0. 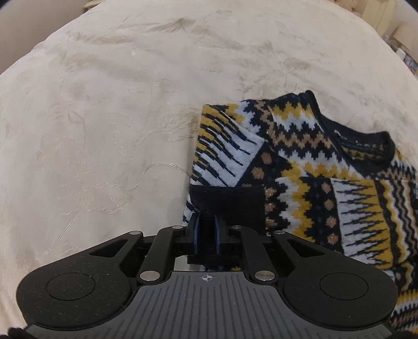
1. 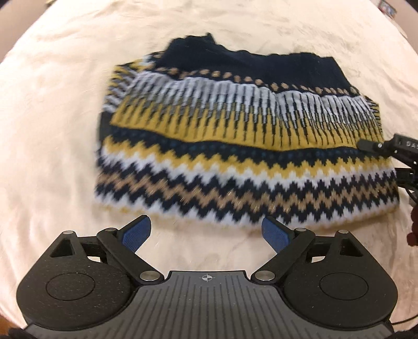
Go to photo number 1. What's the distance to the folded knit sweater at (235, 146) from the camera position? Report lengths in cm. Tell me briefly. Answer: About 18 centimetres from the camera.
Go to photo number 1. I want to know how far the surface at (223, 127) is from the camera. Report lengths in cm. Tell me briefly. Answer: 19 centimetres or so.
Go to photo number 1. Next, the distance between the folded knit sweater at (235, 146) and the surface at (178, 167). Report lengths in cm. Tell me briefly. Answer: Close to 6 centimetres.
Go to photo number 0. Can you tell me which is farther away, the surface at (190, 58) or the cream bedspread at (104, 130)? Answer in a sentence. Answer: I'd go with the surface at (190, 58).
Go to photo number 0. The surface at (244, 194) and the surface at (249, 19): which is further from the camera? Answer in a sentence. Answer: It's the surface at (249, 19).
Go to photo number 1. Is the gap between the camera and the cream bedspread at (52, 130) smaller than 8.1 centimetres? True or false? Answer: false
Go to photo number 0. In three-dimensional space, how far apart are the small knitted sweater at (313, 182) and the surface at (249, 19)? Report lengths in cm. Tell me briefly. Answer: Best guess: 47 centimetres.
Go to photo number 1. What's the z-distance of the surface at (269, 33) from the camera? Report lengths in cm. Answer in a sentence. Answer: The depth is 24 centimetres.
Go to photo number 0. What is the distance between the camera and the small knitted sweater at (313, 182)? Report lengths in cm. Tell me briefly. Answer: 18 centimetres.
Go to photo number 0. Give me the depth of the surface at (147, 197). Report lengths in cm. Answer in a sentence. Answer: The camera is 17 centimetres from the surface at (147, 197).
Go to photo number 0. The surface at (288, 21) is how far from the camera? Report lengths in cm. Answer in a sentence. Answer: It's roughly 43 centimetres from the lens.
